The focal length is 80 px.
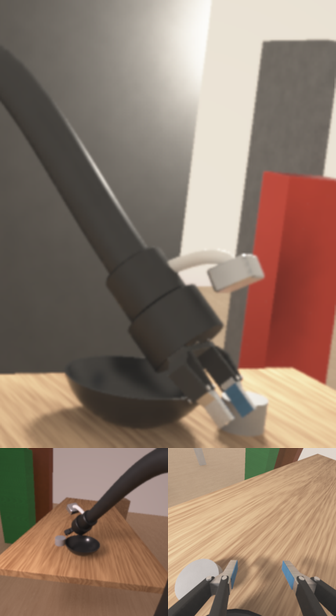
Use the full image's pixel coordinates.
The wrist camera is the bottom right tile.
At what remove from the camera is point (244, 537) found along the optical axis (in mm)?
170

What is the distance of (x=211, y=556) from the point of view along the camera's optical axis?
0.464 ft

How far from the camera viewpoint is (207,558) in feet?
0.46

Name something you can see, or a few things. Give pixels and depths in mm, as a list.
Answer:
- cylinder (195,575): 98 mm

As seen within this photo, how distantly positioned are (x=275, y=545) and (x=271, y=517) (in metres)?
0.08

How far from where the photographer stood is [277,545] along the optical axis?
0.17 meters

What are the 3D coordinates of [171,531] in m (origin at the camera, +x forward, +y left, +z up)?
(0.158, 0.159, 0.000)

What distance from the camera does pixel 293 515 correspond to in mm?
228

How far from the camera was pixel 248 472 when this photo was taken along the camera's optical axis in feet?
4.45

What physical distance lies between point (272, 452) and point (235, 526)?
1372mm

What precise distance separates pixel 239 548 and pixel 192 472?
2525 mm

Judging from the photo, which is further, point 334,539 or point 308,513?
point 308,513

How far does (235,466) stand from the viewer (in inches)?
89.97

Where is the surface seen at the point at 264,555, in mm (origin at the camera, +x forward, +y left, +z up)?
(153, -25, -46)

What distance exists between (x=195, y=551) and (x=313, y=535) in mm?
266

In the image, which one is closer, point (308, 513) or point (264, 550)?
point (264, 550)

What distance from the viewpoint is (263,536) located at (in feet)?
0.58

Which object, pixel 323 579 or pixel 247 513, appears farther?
pixel 247 513
